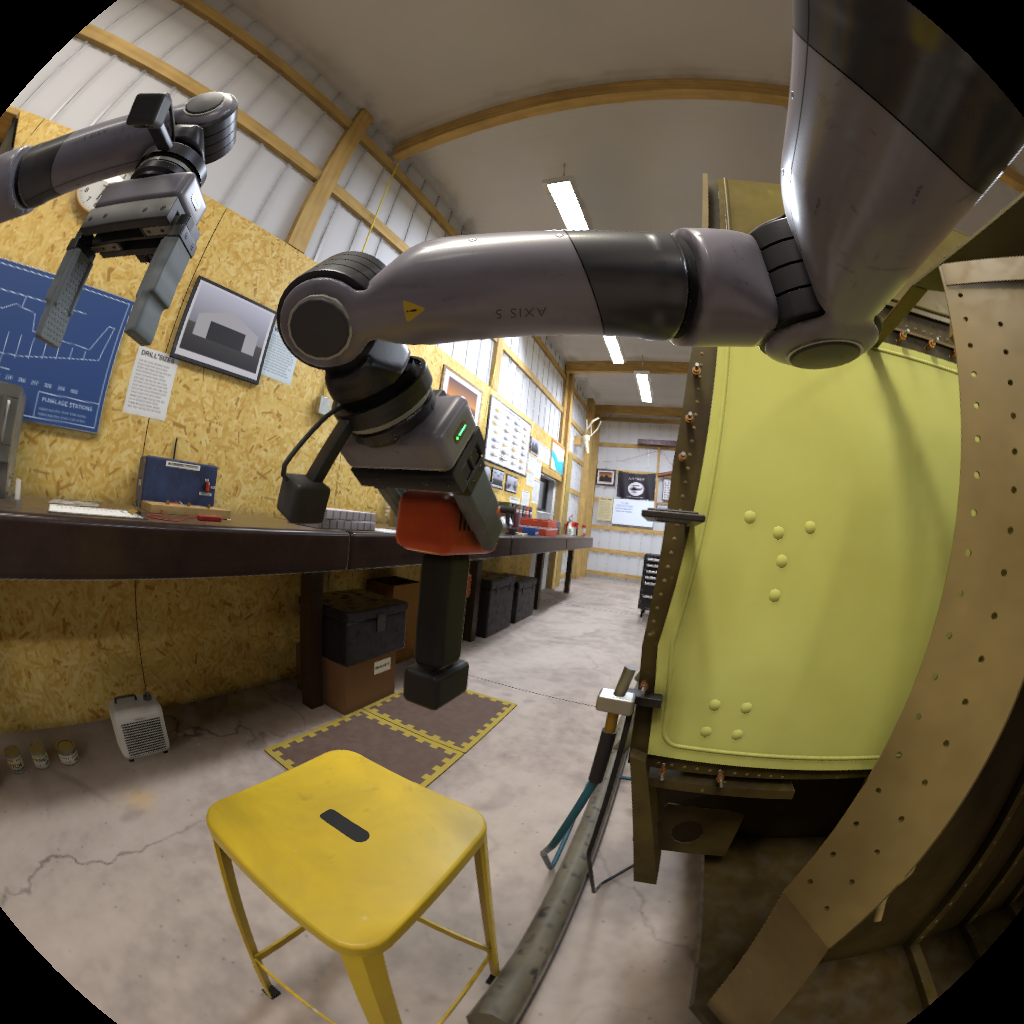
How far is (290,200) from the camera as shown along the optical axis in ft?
4.74

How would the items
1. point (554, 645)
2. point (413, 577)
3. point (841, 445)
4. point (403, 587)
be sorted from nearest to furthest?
point (841, 445), point (403, 587), point (413, 577), point (554, 645)

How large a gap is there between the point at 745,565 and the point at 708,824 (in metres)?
0.51

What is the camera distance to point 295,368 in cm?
175.3

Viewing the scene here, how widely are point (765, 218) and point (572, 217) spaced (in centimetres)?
255.7

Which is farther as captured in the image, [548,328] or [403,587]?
[403,587]

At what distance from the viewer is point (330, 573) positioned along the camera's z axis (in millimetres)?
2148

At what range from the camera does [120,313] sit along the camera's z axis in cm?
81.6

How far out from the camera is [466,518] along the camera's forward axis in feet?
0.99

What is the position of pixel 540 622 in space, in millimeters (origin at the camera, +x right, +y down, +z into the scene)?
(302, 1169, 4007)

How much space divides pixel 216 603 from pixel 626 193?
396.2cm

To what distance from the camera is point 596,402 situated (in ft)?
26.67

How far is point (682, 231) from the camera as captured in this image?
0.16 m

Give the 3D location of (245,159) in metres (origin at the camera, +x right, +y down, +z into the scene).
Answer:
(-1.396, -1.846, 1.082)

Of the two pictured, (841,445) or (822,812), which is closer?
(841,445)

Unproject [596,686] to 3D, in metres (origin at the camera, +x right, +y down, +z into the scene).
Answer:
(0.560, 1.156, 2.366)

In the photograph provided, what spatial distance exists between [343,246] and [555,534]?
3.35m

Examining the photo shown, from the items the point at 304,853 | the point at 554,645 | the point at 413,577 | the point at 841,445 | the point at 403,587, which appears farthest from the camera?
the point at 554,645

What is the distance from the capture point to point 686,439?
55.3cm

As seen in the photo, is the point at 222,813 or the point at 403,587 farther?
the point at 403,587

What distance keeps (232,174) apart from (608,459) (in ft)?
26.73

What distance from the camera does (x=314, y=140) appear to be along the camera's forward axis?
4.564 ft

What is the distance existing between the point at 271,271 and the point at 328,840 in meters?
2.23
